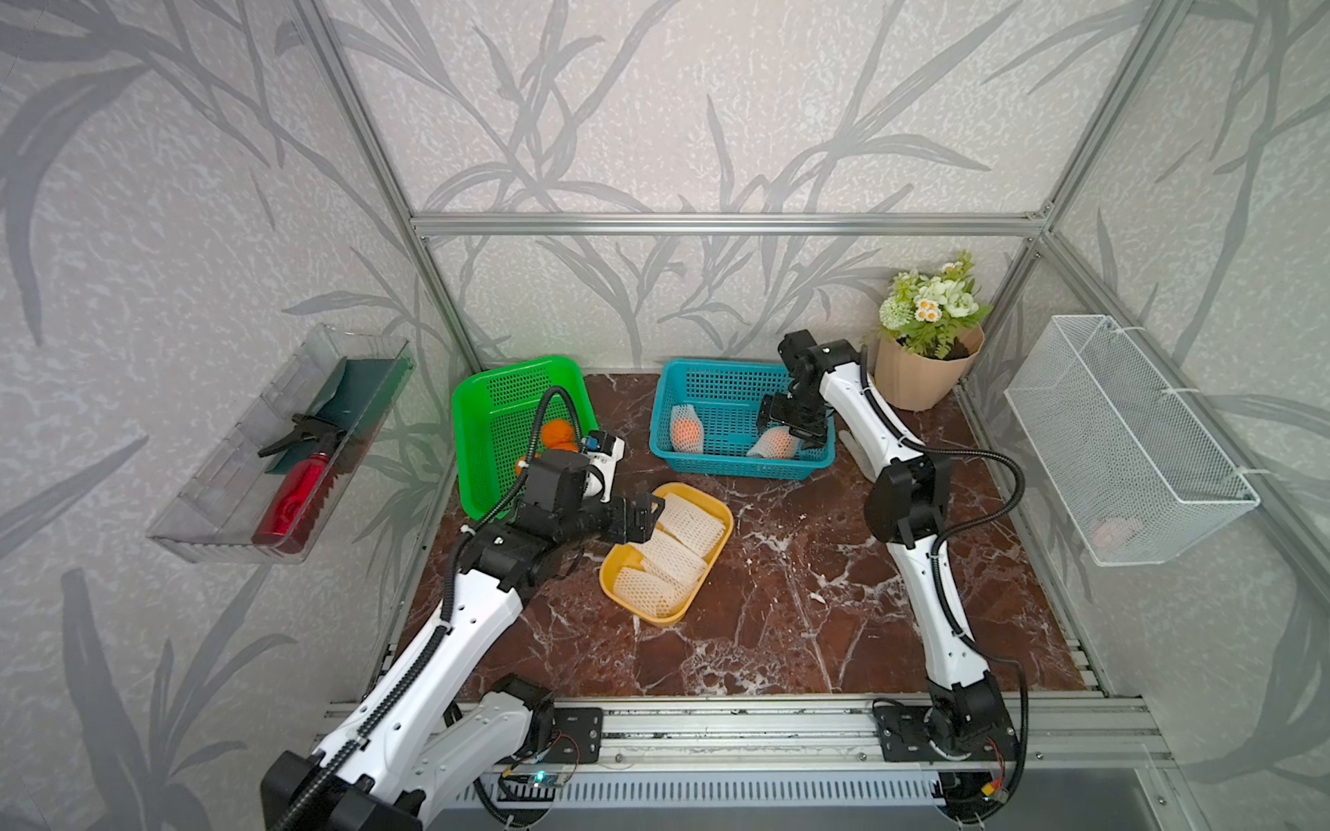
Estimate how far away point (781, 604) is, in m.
0.88
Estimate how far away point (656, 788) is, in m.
0.71
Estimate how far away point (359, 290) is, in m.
0.85
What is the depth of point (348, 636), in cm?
83.1
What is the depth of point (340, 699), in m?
0.80
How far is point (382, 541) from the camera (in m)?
0.92
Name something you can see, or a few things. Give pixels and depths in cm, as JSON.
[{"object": "netted orange large", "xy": [687, 435], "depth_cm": 102.7}, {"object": "white wire mesh basket", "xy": [1153, 487], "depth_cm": 61.7}, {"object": "white green artificial flowers", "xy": [934, 314], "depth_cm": 88.6}, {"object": "dark green trowel", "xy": [372, 388], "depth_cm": 70.4}]
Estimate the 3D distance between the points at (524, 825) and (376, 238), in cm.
94.9
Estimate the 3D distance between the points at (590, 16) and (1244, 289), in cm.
94.5
